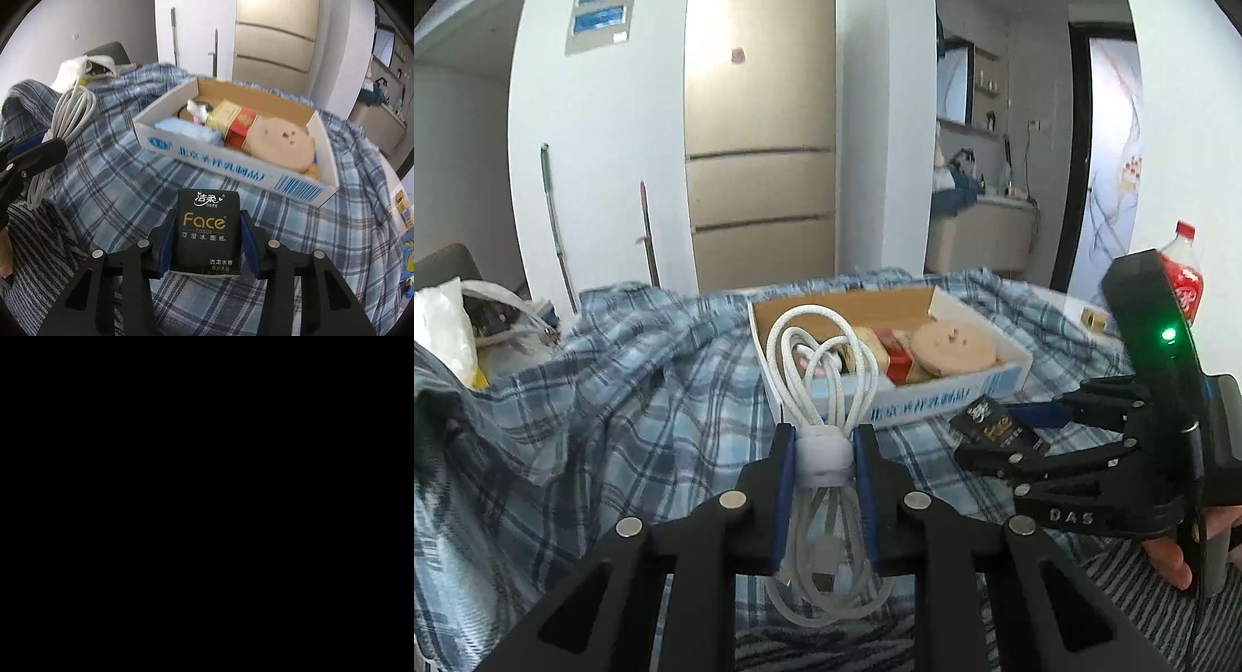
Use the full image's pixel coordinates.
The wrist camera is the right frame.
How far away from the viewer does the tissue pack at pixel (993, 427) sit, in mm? It's roughly 200 mm from the lens.
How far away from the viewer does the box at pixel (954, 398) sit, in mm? It's roughly 268 mm from the lens.
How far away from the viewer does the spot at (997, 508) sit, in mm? It's roughly 189 mm from the lens.
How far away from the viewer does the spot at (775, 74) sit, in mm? It's roughly 888 mm from the lens.
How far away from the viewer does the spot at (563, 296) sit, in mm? It's roughly 1339 mm from the lens.
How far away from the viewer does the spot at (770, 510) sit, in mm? It's roughly 75 mm from the lens.
